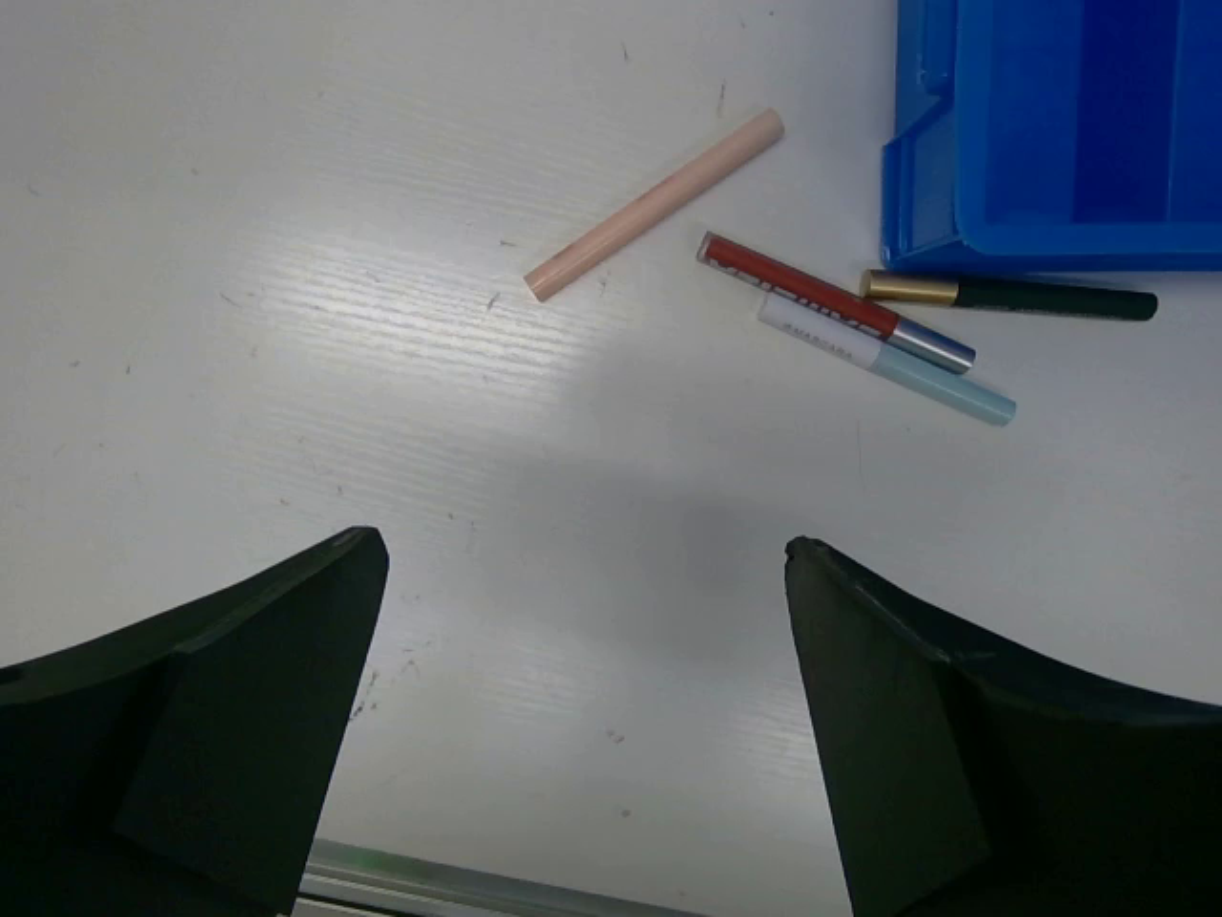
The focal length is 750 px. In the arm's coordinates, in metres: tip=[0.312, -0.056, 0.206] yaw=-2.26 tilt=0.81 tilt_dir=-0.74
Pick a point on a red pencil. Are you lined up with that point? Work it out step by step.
Red pencil: pixel (793, 289)
Spot straight below the gripper: (578, 468)
Gap right in the image ≈ 0.094 m
Gap up in the image ≈ 0.080 m
Image right, in the arm's axes = (cos(yaw), sin(yaw)) = (cos(-2.26), sin(-2.26)) = (-0.636, -0.772)
Image up, in the arm's axes = (-sin(yaw), cos(yaw)) = (0.772, -0.636)
Move = gap right * image right + gap up * image up = 0.094 * (-0.636, -0.772) + 0.080 * (0.772, -0.636) = (0.002, -0.123) m
New position = tip + move = (0.312, -0.056) + (0.002, -0.123) = (0.314, -0.179) m
Length of the move = sqrt(0.002^2 + (-0.123)^2) = 0.123 m
Lined up (within 0.02 m)? 0.123 >= 0.02, so no
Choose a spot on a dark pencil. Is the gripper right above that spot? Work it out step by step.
Dark pencil: pixel (1012, 295)
Spot straight below the gripper: (578, 468)
Gap right in the image ≈ 0.191 m
Gap up in the image ≈ 0.078 m
Image right, in the arm's axes = (cos(yaw), sin(yaw)) = (cos(-2.26), sin(-2.26)) = (-0.636, -0.772)
Image up, in the arm's axes = (-sin(yaw), cos(yaw)) = (0.772, -0.636)
Move = gap right * image right + gap up * image up = 0.191 * (-0.636, -0.772) + 0.078 * (0.772, -0.636) = (-0.061, -0.197) m
New position = tip + move = (0.312, -0.056) + (-0.061, -0.197) = (0.251, -0.253) m
Length of the move = sqrt((-0.061)^2 + (-0.197)^2) = 0.206 m
Lined up (within 0.02 m)? 0.206 >= 0.02, so no
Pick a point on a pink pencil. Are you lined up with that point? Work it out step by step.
Pink pencil: pixel (653, 203)
Spot straight below the gripper: (578, 468)
Gap right in the image ≈ 0.033 m
Gap up in the image ≈ 0.117 m
Image right, in the arm's axes = (cos(yaw), sin(yaw)) = (cos(-2.26), sin(-2.26)) = (-0.636, -0.772)
Image up, in the arm's axes = (-sin(yaw), cos(yaw)) = (0.772, -0.636)
Move = gap right * image right + gap up * image up = 0.033 * (-0.636, -0.772) + 0.117 * (0.772, -0.636) = (0.069, -0.100) m
New position = tip + move = (0.312, -0.056) + (0.069, -0.100) = (0.381, -0.156) m
Length of the move = sqrt(0.069^2 + (-0.100)^2) = 0.121 m
Lined up (within 0.02 m)? 0.121 >= 0.02, so no
